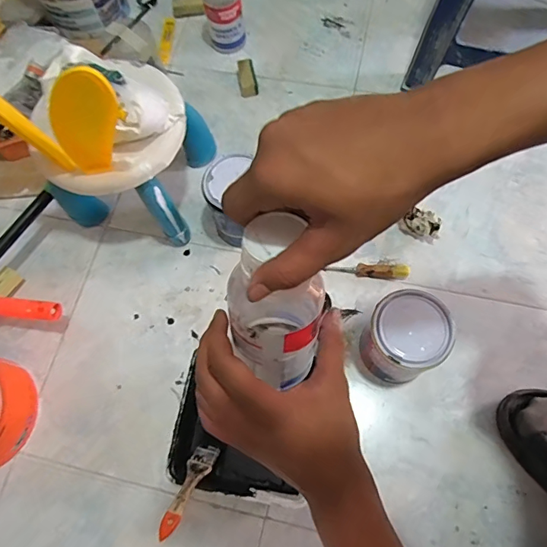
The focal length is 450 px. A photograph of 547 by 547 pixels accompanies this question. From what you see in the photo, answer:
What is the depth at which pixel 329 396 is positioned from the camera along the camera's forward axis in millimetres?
346

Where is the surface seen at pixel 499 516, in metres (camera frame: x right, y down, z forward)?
(0.309, 0.332, 0.613)

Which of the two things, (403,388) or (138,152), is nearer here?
(138,152)

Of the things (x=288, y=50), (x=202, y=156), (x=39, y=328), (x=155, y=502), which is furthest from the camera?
(x=288, y=50)

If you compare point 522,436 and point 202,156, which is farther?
point 202,156

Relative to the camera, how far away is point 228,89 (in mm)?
899

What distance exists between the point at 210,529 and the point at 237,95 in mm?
759

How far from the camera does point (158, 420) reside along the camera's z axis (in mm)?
690

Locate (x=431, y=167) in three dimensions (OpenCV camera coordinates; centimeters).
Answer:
(8.1, -5.4, 23.0)

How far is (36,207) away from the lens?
729 millimetres

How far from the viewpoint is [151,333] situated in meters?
0.734

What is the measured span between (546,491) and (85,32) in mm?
1161

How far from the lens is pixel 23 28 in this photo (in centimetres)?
87.4

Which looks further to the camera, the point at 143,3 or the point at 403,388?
the point at 143,3

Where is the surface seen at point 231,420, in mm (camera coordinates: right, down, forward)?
(-32, 112, 341)

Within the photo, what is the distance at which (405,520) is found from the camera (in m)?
0.615

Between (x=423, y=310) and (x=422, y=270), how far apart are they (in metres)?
0.161

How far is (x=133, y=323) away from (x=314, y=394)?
1.557ft

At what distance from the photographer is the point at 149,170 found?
0.619m

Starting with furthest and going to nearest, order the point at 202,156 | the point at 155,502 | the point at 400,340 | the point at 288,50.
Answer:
1. the point at 288,50
2. the point at 202,156
3. the point at 155,502
4. the point at 400,340

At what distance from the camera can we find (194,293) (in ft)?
2.479

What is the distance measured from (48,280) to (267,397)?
0.587 metres

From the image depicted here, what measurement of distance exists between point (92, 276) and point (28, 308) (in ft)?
0.408
